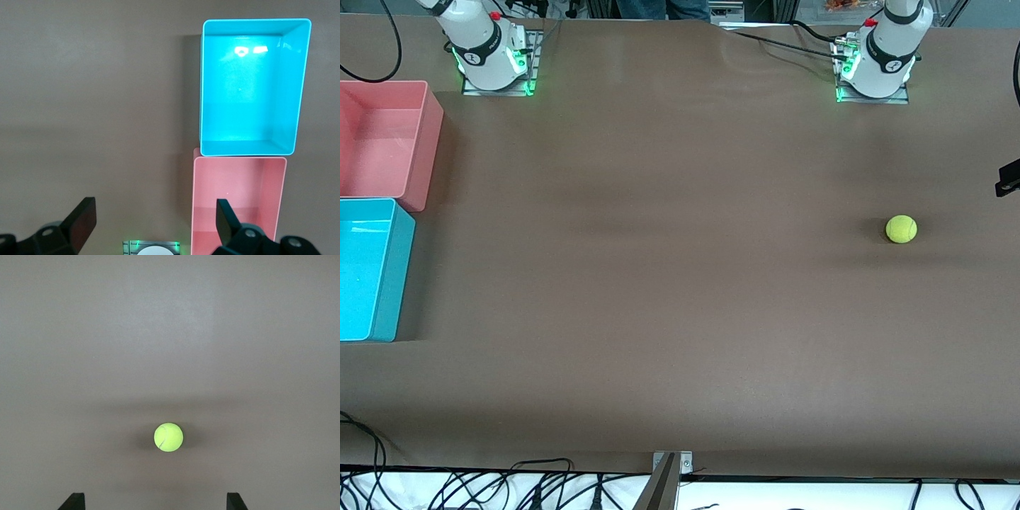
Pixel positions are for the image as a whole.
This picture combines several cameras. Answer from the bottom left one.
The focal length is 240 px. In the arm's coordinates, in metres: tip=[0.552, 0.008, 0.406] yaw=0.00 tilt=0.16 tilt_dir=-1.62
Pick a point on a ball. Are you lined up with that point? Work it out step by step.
Ball: at (168, 436)
Spot straight below the gripper: (168, 389)
Offset right in the picture ≈ -0.001 m
Offset up in the picture ≈ -0.088 m
Picture right, in the arm's axes = (cos(yaw), sin(yaw)) = (cos(0.00), sin(0.00)) = (1.000, 0.000)
Picture up, in the arm's axes = (-sin(yaw), cos(yaw)) = (0.000, 1.000)
Move = offset right × picture right + offset up × picture up = -0.001 × (1.000, 0.000) + (-0.088) × (0.000, 1.000) = (-0.001, -0.088) m
Target = tip + move = (0.552, 0.008) + (-0.001, -0.088) = (0.551, -0.080) m
Length of the move = √((-0.001)² + (-0.088)²) = 0.088 m
Lined up (within 0.02 m)? 0.088 ≥ 0.02, so no
